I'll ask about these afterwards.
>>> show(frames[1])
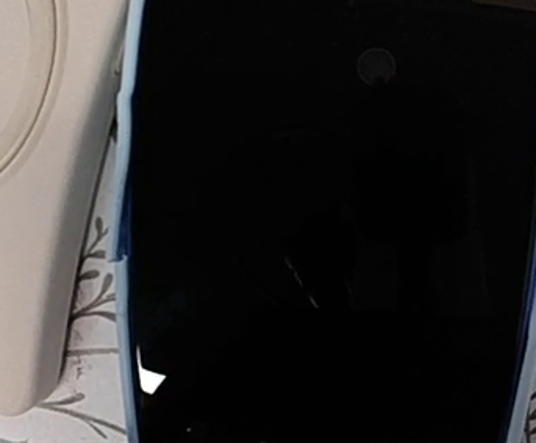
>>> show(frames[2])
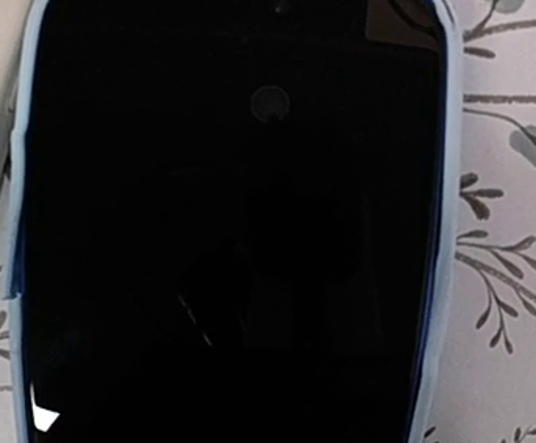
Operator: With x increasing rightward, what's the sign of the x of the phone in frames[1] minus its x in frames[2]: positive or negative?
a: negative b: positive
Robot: b
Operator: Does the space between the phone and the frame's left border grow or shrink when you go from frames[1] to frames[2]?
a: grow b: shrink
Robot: b
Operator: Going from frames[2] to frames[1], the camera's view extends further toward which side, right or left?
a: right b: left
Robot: b
